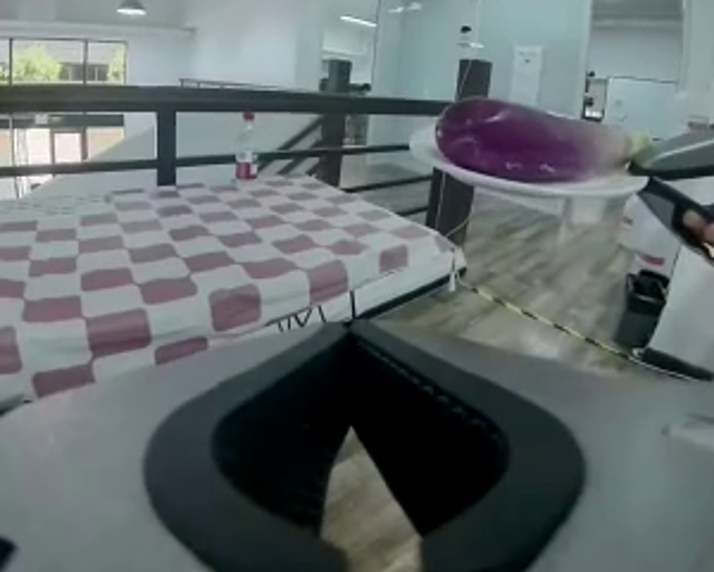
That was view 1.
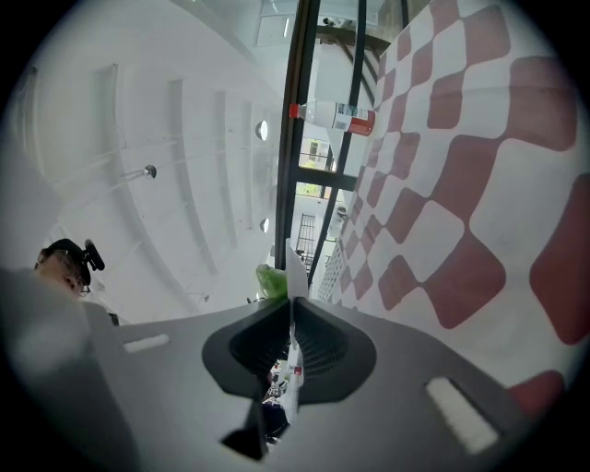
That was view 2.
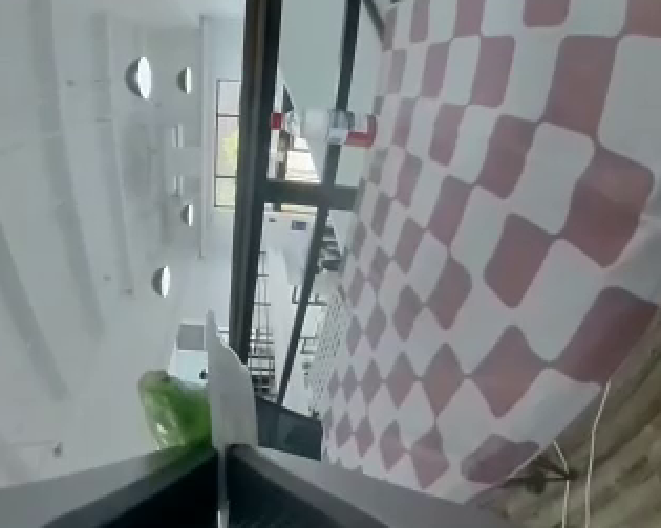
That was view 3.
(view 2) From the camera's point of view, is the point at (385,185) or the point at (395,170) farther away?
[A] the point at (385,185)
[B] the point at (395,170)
[A] the point at (385,185)
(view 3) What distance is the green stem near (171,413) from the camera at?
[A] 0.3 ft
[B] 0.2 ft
[A] 0.3 ft
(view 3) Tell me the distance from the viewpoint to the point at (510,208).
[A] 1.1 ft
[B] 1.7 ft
[A] 1.1 ft
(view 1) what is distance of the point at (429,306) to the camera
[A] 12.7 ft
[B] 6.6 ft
[B] 6.6 ft
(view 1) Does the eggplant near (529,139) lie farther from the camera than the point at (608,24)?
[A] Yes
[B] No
[B] No
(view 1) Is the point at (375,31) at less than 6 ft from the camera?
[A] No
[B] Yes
[A] No
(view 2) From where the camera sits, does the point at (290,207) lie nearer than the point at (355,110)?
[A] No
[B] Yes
[A] No
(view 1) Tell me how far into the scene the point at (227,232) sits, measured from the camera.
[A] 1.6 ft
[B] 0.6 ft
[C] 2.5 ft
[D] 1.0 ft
[C] 2.5 ft
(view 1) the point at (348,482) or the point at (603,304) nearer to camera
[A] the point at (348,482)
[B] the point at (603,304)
[A] the point at (348,482)
